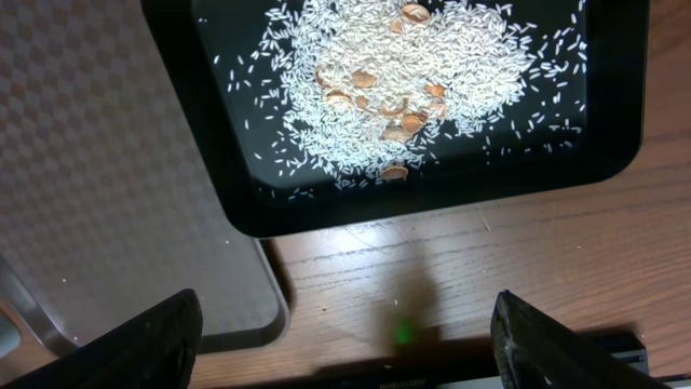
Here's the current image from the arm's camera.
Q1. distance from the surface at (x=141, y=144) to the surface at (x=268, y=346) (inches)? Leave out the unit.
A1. 8.6

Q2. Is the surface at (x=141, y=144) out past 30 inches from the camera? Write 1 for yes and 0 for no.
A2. 0

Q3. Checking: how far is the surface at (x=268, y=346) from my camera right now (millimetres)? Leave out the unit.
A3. 341

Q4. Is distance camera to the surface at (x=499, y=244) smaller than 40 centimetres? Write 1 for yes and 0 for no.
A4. 1

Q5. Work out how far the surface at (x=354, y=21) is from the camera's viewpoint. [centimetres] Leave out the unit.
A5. 23.0

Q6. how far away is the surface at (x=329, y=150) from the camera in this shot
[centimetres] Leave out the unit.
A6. 26.8

